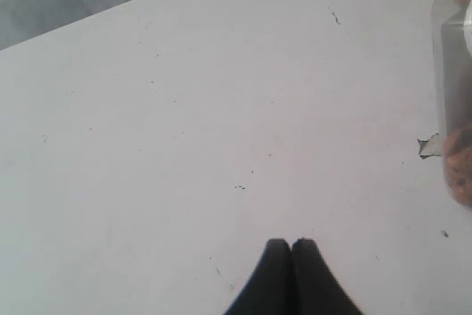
Report the distance the small pale scrap at x=433, y=146 lies ahead of the fingertips along the gripper's heading. I need it in centimetres. Format: JSON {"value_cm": 18.4}
By how much, and which way, is the small pale scrap at x=433, y=146 off to the side of the gripper? I need it in centimetres. Format: JSON Use signs: + is right. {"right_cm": 10.0}
